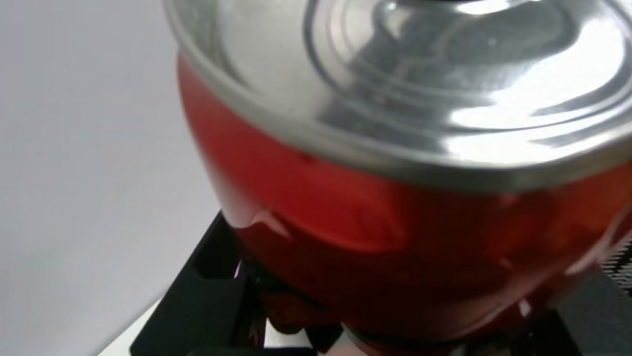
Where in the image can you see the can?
(413, 235)

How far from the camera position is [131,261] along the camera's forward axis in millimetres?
399

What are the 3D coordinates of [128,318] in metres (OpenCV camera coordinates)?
(-0.191, 0.143, 0.419)

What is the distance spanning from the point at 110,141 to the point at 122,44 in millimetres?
80

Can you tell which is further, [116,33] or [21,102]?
[116,33]

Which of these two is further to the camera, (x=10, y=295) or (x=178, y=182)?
(x=178, y=182)

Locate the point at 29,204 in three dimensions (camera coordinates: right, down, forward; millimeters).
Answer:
(-213, 20, 307)

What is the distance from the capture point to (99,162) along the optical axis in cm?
33.9

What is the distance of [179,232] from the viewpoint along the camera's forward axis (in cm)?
43.6

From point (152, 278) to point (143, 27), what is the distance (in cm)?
25.1

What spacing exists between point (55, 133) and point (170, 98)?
0.099 m

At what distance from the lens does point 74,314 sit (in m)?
0.370

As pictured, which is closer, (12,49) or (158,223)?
(12,49)

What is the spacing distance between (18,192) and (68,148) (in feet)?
0.146

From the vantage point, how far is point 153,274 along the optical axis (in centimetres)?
42.8

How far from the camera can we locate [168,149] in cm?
39.0

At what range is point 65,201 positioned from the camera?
1.072 ft

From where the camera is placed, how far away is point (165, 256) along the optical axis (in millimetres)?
432
